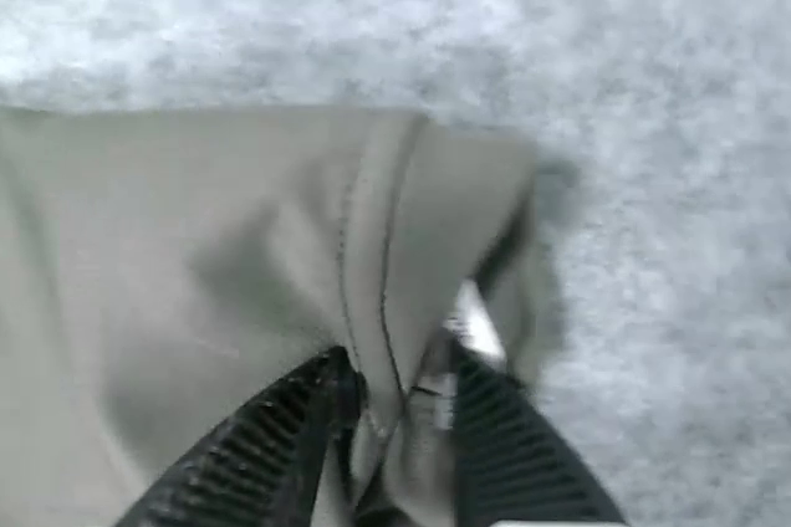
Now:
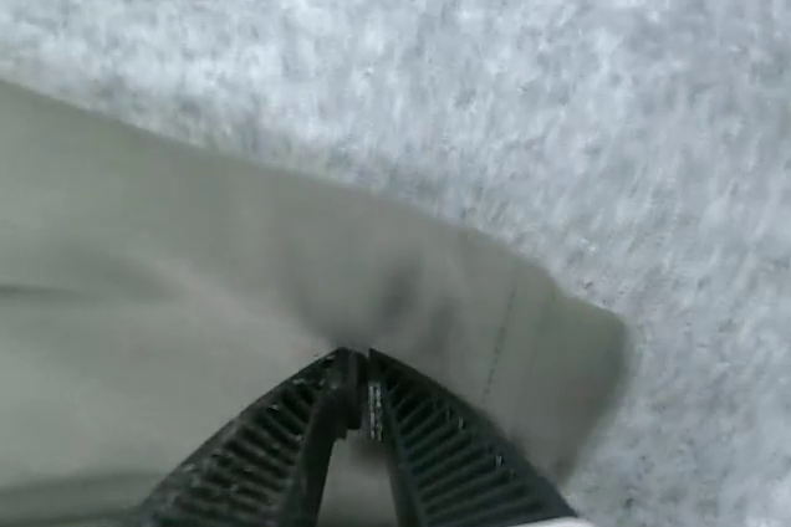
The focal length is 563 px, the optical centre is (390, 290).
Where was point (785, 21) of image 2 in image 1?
out of view
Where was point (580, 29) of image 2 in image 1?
out of view
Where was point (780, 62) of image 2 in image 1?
out of view
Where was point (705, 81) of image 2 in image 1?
out of view
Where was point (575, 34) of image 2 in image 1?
out of view
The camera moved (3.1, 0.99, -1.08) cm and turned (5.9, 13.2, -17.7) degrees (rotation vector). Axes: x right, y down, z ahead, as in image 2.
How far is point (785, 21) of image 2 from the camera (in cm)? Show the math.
Same point in image 1: out of view, so can't triangulate
Estimated depth ≈ 11.7 cm
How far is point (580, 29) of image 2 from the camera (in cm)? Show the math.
Same point in image 1: out of view, so can't triangulate
Estimated depth ≈ 11.7 cm
